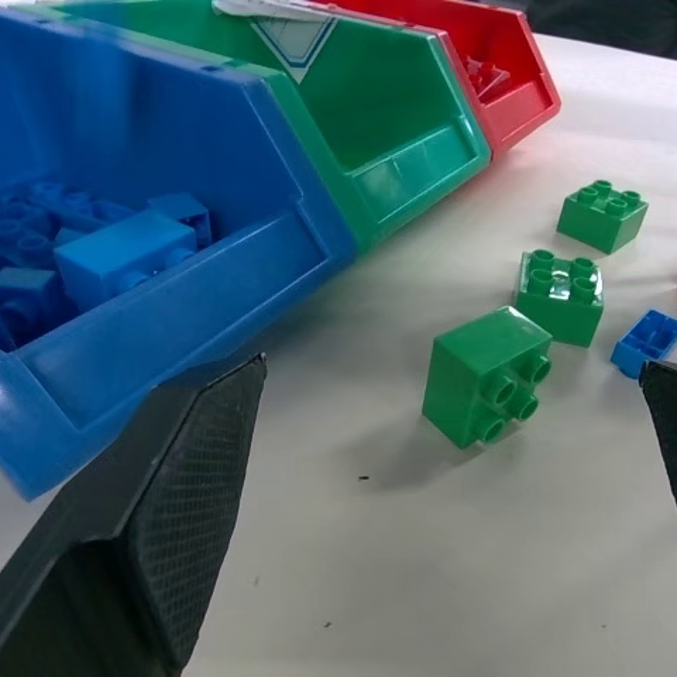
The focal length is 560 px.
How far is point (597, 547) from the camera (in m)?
0.144
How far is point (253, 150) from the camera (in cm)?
17.7
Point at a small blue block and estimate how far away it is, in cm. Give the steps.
Location: (103, 264)
Edges: (64, 282), (189, 228)
Apparent size = sqrt((189 - 64)^2 + (282 - 228)^2) = 136 px
Physical size: about 3.5 cm
Depth = focal length * physical size / apparent size = 560 * 3.5 / 136 = 14.4 cm
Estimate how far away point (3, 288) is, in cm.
15.2
